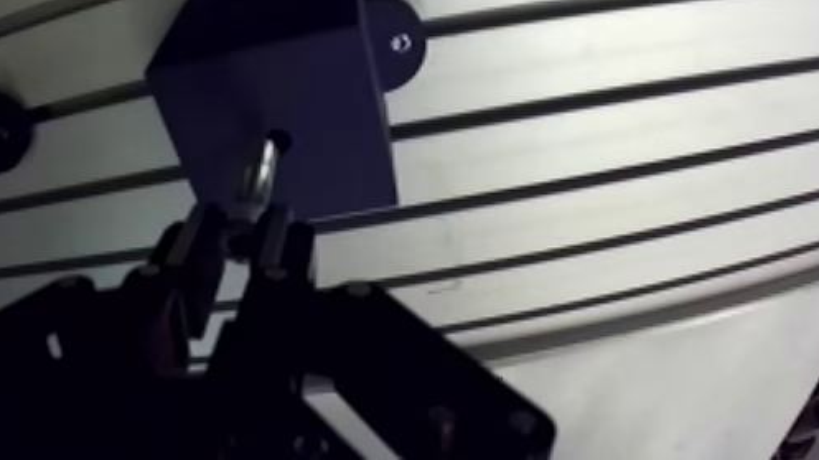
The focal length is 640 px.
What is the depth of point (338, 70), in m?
0.204
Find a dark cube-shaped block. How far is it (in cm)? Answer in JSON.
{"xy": [261, 70], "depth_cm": 20.4}
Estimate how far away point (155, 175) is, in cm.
32.0
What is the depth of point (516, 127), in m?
0.300
